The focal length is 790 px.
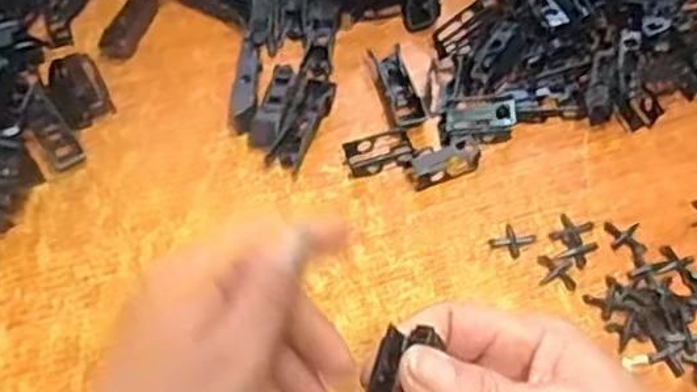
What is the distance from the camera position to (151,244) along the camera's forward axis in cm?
42.0

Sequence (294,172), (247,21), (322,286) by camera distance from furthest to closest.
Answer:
(247,21) > (294,172) > (322,286)

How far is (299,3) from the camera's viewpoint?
52.2cm

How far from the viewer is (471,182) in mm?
435

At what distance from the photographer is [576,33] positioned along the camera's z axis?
472mm

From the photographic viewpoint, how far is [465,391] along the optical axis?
10.04 inches

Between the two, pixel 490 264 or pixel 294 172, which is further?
pixel 294 172

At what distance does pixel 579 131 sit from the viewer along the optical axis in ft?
1.49

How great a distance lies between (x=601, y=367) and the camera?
27.4 cm

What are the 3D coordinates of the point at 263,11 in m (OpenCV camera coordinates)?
(-0.053, -0.115, 0.513)

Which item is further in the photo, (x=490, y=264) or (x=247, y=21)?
(x=247, y=21)

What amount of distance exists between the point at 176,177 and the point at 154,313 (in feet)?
0.63

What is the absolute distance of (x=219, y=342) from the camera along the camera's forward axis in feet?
0.86

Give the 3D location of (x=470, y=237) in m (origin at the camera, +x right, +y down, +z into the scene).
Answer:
(0.064, 0.023, 0.409)

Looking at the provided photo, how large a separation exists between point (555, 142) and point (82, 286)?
10.63 inches

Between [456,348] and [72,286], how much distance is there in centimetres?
21.4

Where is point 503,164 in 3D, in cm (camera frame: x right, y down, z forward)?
(8.7, -1.6, 44.2)

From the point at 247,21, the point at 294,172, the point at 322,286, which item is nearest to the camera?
the point at 322,286

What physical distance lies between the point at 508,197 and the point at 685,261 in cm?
9.6

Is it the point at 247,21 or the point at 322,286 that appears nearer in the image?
the point at 322,286

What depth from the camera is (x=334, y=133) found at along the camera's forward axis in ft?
1.53

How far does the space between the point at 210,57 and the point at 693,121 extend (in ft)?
0.97
